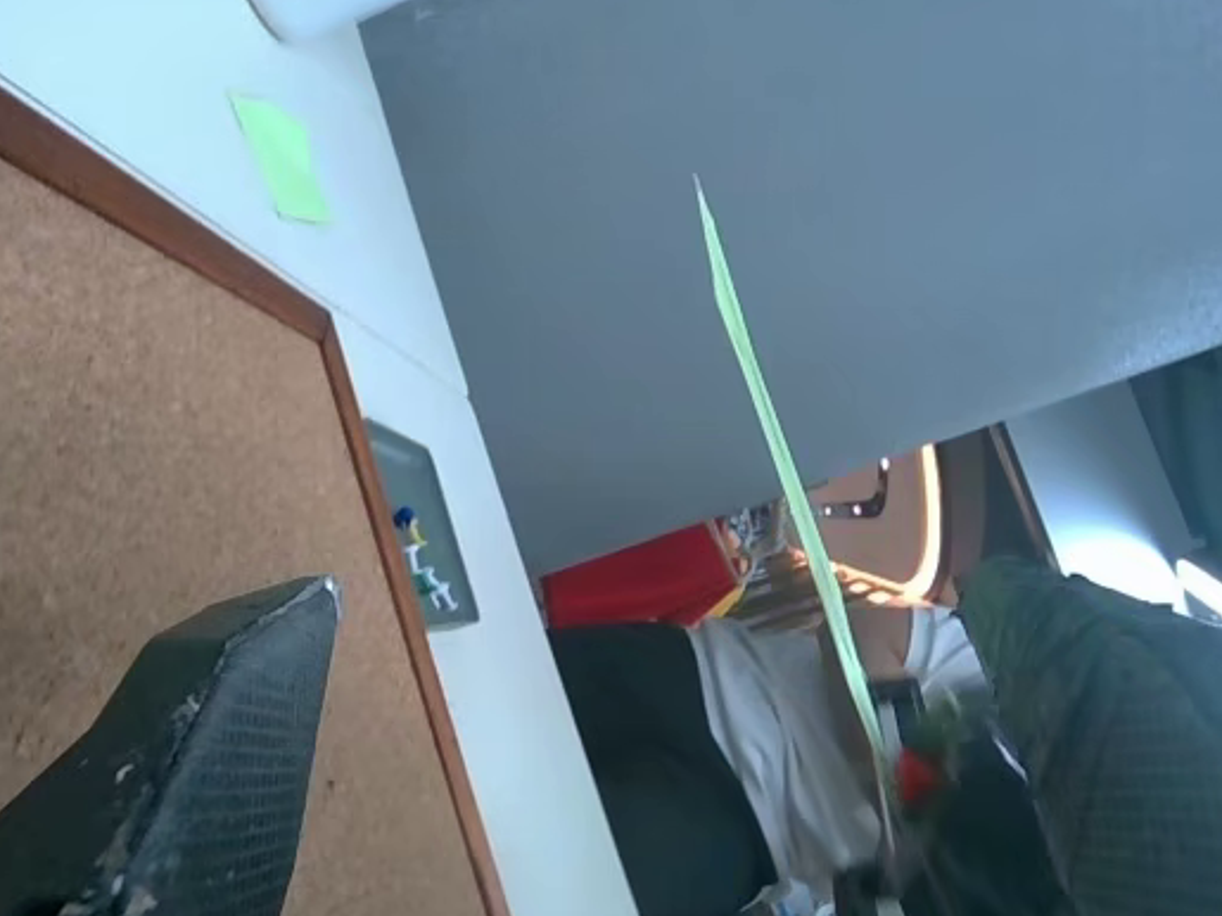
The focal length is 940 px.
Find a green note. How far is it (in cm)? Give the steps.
Position in the image: (278, 136)
Edges: (261, 101), (314, 222)
Apparent span = √((314 − 261)² + (222 − 101)²) = 132 px
Actual span ≈ 6.5 cm
Depth = focal length × actual span / apparent span = 940 × 6.5 / 132 = 46.3 cm
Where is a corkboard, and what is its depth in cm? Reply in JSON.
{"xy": [77, 444], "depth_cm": 19.9}
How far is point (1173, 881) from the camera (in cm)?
6.8
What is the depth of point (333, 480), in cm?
35.1
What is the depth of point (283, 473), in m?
0.307
